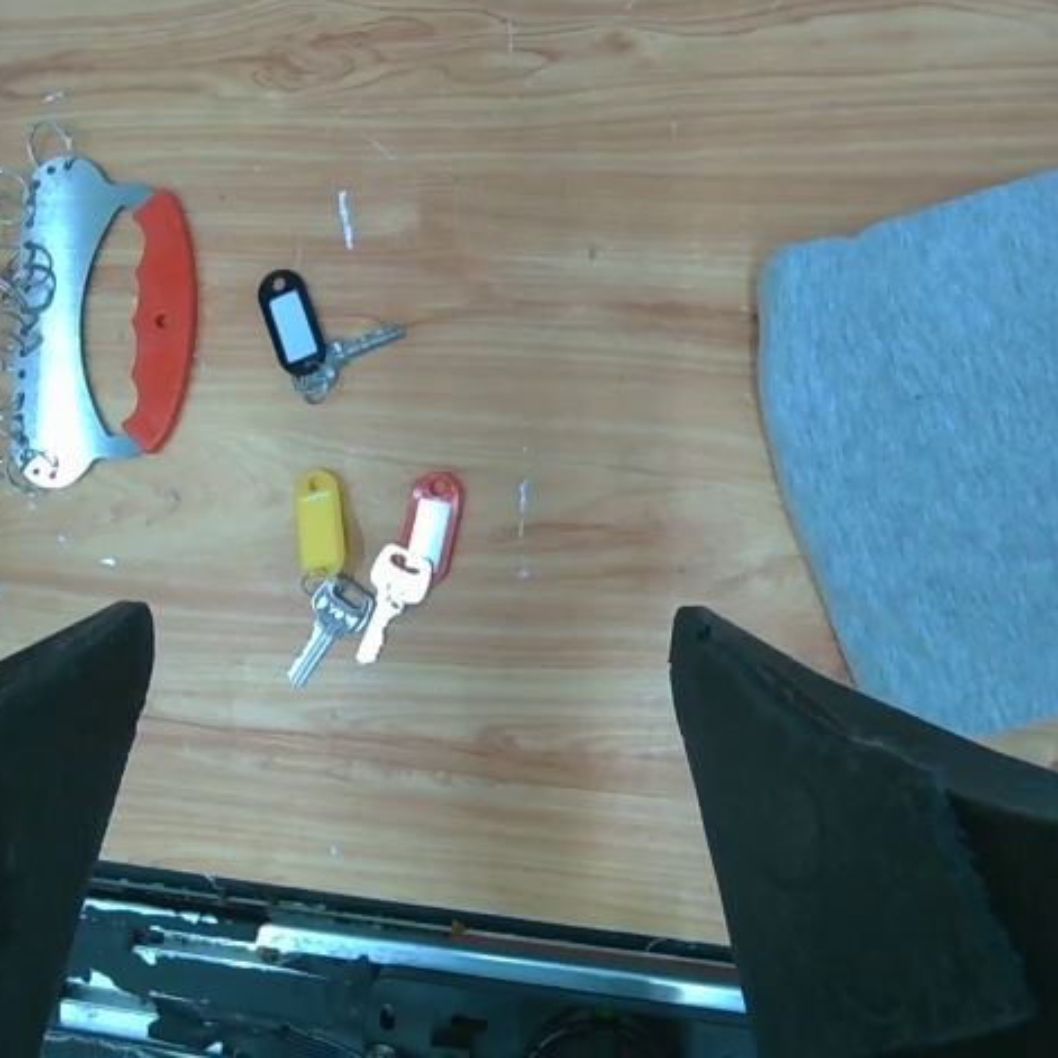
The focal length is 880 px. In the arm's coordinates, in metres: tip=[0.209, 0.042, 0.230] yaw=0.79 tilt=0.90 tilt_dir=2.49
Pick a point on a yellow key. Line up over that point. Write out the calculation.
Yellow key: pixel (320, 495)
Where the gripper would land: (511, 571)
Error right in the image ≈ -0.081 m
Error up in the image ≈ 0.032 m
Image right, in the arm's axes = (cos(yaw), sin(yaw)) = (cos(0.79), sin(0.79)) = (0.704, 0.710)
Image up, in the arm's axes = (-sin(yaw), cos(yaw)) = (-0.710, 0.704)
Move = error right × image right + error up × image up = -0.081 × (0.704, 0.710) + 0.032 × (-0.710, 0.704) = (-0.080, -0.035) m
Goal = tip + move = (0.209, 0.042) + (-0.080, -0.035) = (0.129, 0.007) m
Distance to move = √((-0.080)² + (-0.035)²) = 0.087 m
Lined up before the move (within 0.02 m)? 0.087 ≥ 0.02, so no
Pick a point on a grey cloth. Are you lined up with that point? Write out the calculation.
Grey cloth: pixel (969, 356)
Where the gripper would land: (511, 571)
Error right in the image ≈ 0.171 m
Error up in the image ≈ 0.082 m
Image right, in the arm's axes = (cos(yaw), sin(yaw)) = (cos(0.79), sin(0.79)) = (0.704, 0.710)
Image up, in the arm's axes = (-sin(yaw), cos(yaw)) = (-0.710, 0.704)
Move = error right × image right + error up × image up = 0.171 × (0.704, 0.710) + 0.082 × (-0.710, 0.704) = (0.062, 0.179) m
Goal = tip + move = (0.209, 0.042) + (0.062, 0.179) = (0.271, 0.221) m
Distance to move = √(0.062² + 0.179²) = 0.189 m
Lined up (within 0.02 m)? 0.189 ≥ 0.02, so no
